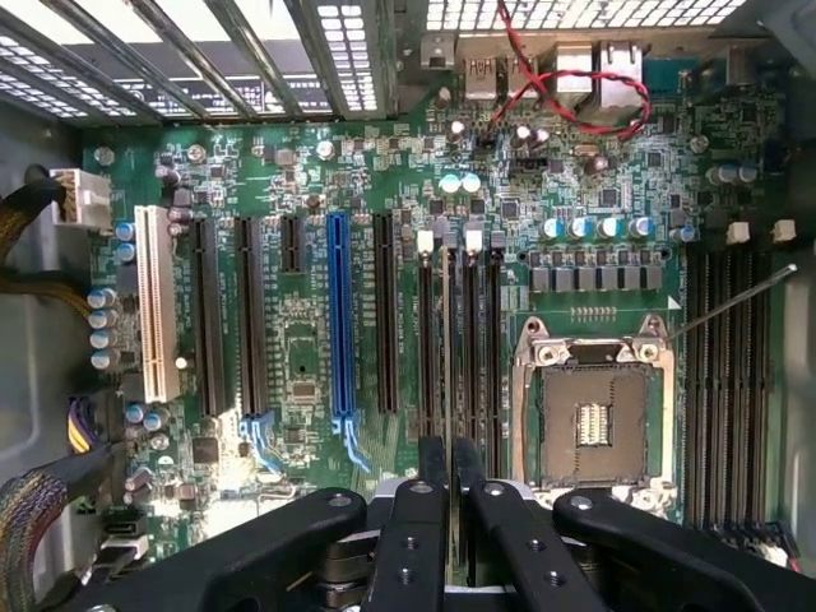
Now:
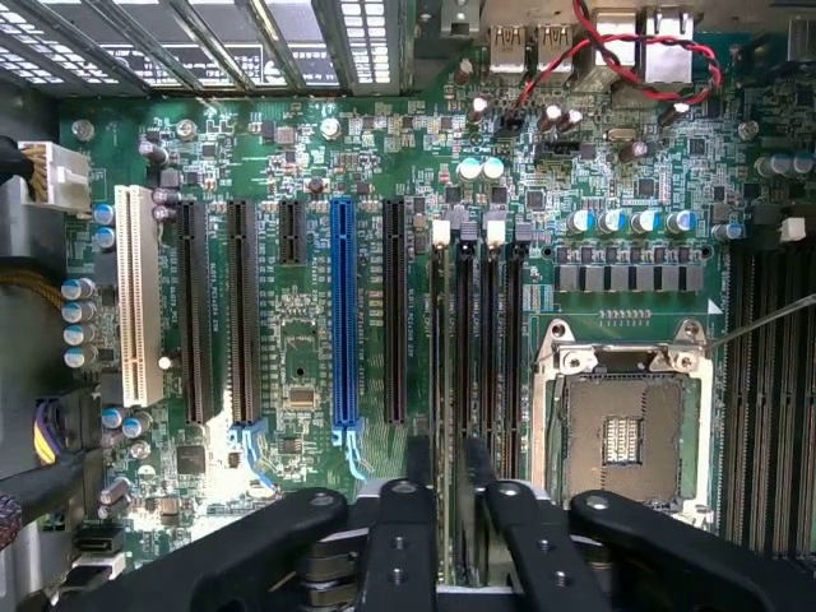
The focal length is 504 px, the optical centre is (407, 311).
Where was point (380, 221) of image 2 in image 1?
[371, 232]
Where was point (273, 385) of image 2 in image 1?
[278, 381]
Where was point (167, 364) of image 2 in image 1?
[183, 363]
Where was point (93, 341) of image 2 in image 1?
[116, 344]
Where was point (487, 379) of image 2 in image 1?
[470, 372]
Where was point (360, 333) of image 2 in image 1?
[355, 332]
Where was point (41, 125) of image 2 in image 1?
[66, 153]
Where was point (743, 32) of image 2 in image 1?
[690, 58]
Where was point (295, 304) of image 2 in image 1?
[296, 307]
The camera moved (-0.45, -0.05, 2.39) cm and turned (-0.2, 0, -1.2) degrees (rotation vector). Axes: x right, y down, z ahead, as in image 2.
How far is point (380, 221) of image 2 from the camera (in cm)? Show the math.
Same point in image 1: (371, 232)
Lens distortion: small
With the camera's turn undone = (371, 232) rotated by (0.2, 0, 1.2) degrees = (373, 229)
Disparity in y = 229 - 221 = 8 px, too small to triangulate
Depth by eye ≈ 20.6 cm
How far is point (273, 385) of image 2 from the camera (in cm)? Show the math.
Same point in image 1: (278, 381)
Lens distortion: small
With the camera's turn undone = (278, 381) rotated by (0.2, 0, 1.2) degrees = (277, 376)
Disparity in y = 376 - 385 = -9 px, too small to triangulate
Depth by eye ≈ 21.2 cm
